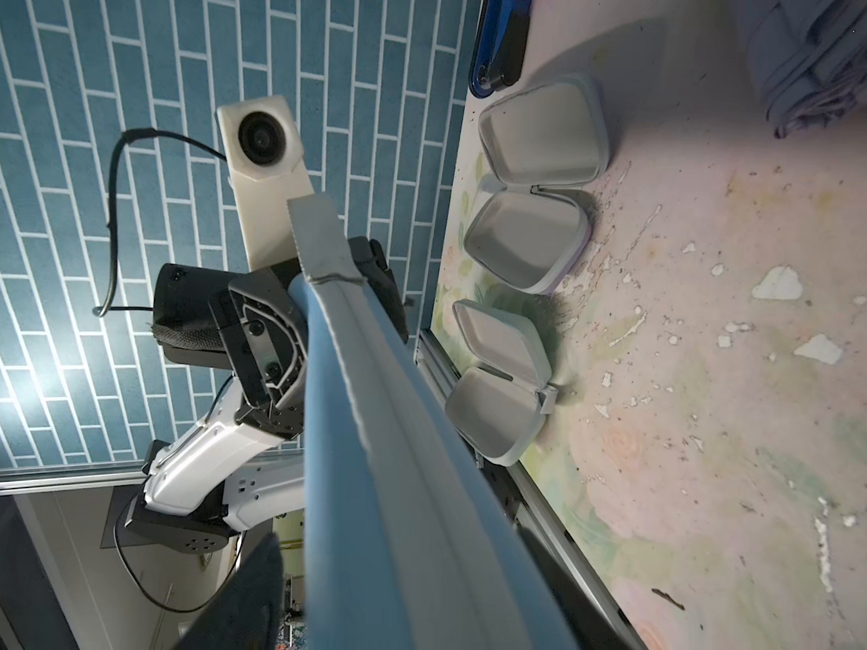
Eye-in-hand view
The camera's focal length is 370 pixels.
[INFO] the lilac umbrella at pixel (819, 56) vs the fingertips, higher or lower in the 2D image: Higher
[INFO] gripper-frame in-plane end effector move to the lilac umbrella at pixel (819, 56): Right 0.176 m and up 0.118 m
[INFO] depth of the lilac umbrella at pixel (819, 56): 0.150 m
